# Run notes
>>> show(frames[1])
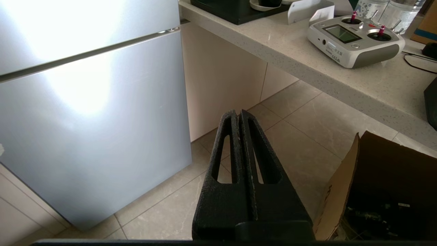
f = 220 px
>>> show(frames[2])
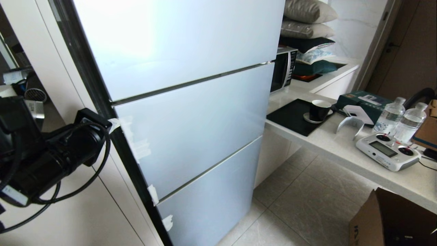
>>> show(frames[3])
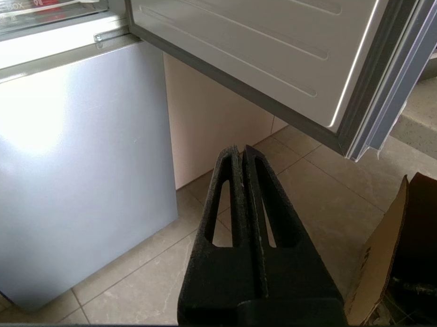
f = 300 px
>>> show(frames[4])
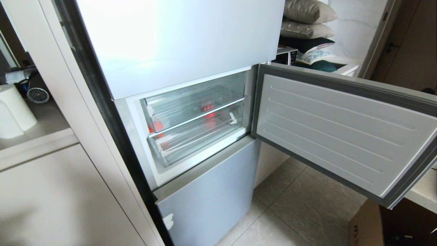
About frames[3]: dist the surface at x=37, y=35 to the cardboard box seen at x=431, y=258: 1409 mm
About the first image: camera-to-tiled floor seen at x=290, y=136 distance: 1453 mm
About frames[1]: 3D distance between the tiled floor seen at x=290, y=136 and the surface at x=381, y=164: 535 mm
